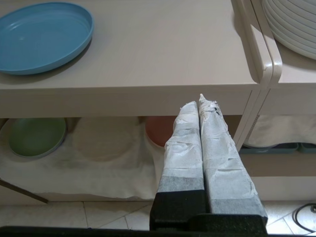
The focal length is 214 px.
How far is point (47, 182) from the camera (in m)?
0.756
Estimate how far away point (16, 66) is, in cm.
35.0
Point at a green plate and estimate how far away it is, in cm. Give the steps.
Position in the image: (35, 136)
Edge pixels: (8, 138), (65, 138)
Size in the image = 65 - 8 = 57 px
Physical size: about 20.1 cm
Depth = focal length * physical size / size in the image = 214 * 20.1 / 57 = 75.5 cm
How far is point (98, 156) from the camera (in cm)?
73.1
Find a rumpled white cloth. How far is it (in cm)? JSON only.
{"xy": [77, 174], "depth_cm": 72.9}
